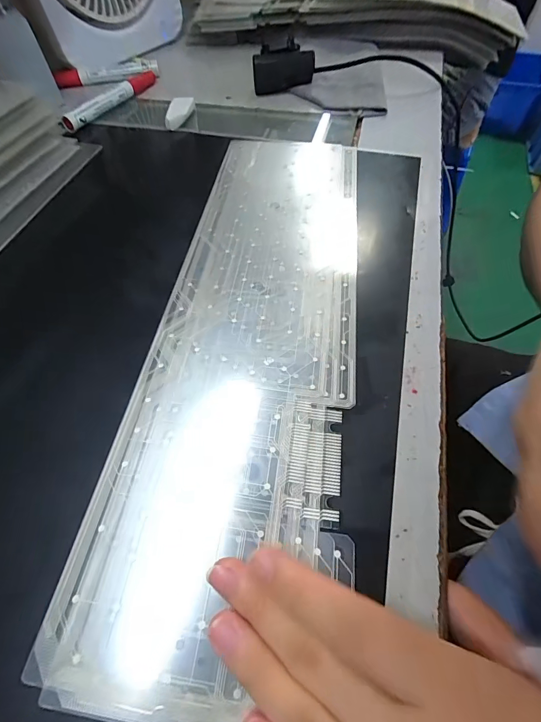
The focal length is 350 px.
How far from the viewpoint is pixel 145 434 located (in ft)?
0.621

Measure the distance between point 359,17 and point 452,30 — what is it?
0.124 metres

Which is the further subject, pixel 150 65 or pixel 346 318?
pixel 150 65

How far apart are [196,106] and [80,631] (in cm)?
48.7

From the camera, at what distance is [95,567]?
0.516 ft

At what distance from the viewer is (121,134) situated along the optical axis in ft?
1.259

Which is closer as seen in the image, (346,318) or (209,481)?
(209,481)

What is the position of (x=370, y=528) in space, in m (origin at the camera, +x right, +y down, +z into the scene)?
(0.047, 0.078, 0.166)

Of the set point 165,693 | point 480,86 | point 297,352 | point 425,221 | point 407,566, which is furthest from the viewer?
point 480,86

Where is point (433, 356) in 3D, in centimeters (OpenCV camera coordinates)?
(9.9, -0.3, 21.6)

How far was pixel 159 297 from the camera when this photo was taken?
0.798 feet

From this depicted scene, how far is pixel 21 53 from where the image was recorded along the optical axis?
0.365 metres

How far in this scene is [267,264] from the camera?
0.842 feet

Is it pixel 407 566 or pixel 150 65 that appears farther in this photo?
pixel 150 65

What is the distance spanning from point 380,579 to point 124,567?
113 mm

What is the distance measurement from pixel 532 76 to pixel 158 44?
2.517 m

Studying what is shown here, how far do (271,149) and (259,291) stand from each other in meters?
0.187

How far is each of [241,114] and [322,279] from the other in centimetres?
27.6

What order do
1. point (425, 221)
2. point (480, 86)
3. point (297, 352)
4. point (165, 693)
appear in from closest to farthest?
point (165, 693) → point (297, 352) → point (425, 221) → point (480, 86)

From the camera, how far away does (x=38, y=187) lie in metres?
0.304

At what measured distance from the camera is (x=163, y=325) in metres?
0.229

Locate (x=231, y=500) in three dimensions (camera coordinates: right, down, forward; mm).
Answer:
(-19, 68, 170)

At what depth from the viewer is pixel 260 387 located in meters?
0.203
